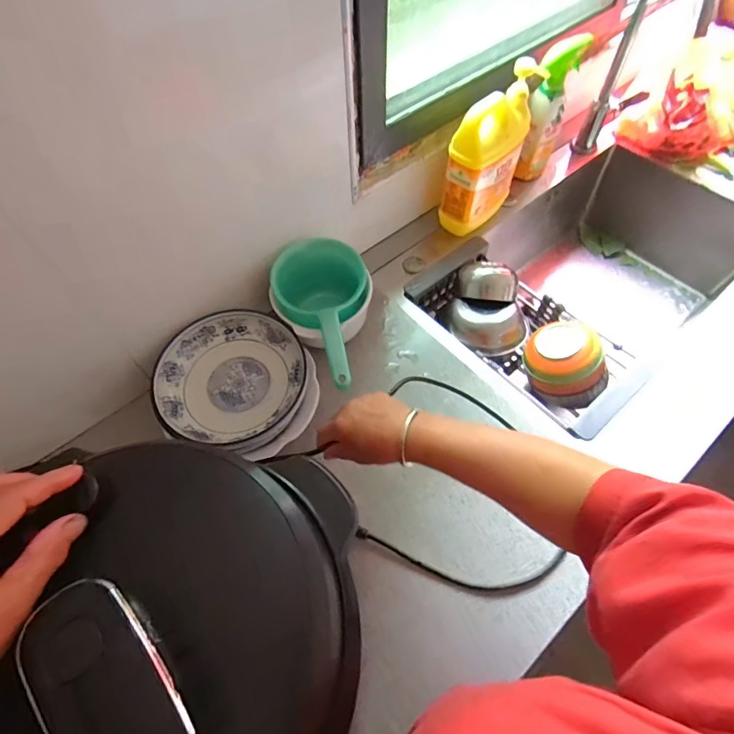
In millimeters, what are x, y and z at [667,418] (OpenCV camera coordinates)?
(745, 128, 1096)

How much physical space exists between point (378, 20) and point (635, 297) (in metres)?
0.828

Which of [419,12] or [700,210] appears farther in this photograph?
[419,12]

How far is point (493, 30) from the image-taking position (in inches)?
37.62

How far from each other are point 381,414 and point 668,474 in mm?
1042

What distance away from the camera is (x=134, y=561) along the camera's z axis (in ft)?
0.951

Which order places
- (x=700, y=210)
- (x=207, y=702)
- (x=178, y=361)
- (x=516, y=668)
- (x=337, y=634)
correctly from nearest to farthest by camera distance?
(x=207, y=702) → (x=337, y=634) → (x=516, y=668) → (x=178, y=361) → (x=700, y=210)

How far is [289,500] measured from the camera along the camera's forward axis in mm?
344

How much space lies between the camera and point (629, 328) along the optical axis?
3.506ft

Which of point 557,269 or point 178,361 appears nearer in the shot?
point 178,361

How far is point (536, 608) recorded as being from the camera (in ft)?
1.649

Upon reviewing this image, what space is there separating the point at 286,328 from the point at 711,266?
3.037 feet

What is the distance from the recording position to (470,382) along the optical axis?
65.4 cm

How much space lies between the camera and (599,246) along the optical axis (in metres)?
1.041

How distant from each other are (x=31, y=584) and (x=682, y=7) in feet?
3.875

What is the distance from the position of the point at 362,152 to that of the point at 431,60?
62.6 centimetres

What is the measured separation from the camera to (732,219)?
2.818ft

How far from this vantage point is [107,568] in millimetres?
279

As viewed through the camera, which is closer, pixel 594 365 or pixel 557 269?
pixel 594 365

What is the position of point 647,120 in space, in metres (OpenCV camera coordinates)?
(0.557, -0.488, 0.877)

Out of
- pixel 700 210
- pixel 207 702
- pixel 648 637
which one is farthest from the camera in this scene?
pixel 700 210

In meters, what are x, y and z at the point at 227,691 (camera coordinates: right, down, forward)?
(-0.088, 0.204, 0.278)

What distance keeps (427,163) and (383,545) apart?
634 mm
